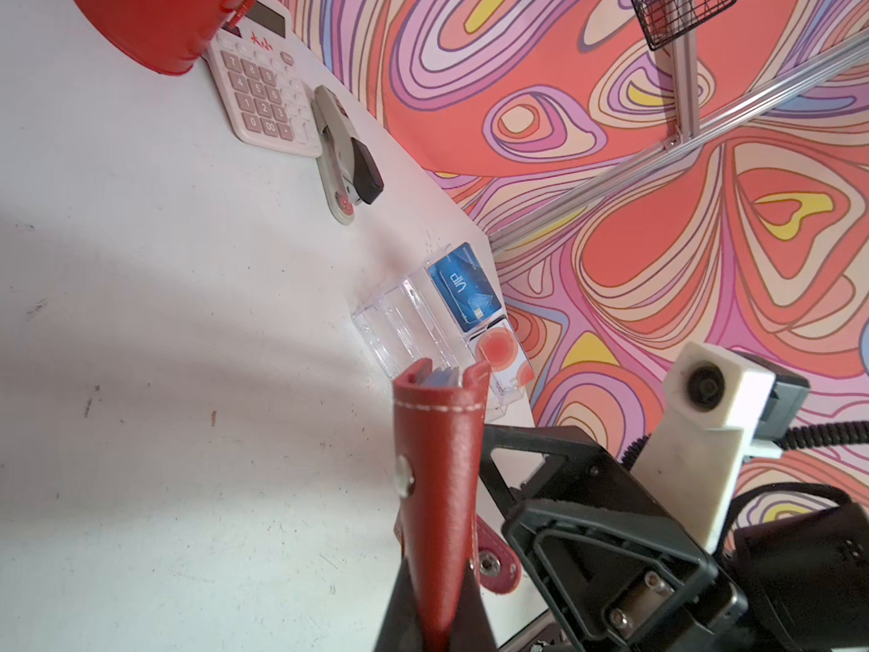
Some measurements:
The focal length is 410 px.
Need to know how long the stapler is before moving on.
132 mm
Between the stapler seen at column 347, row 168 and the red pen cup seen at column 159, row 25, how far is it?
195 mm
